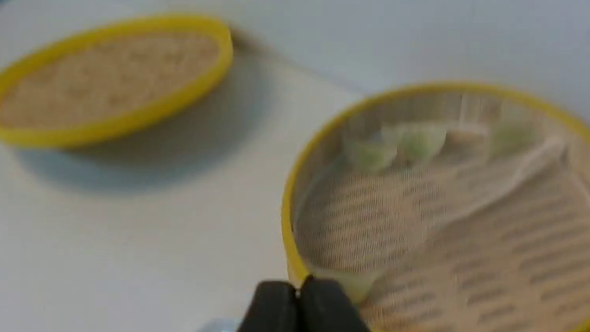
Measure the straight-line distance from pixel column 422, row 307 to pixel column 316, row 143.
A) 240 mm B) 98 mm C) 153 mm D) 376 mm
C
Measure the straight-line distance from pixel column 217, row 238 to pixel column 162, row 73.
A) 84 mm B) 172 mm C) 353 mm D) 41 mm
B
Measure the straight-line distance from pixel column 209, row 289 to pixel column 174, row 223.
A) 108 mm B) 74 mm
B
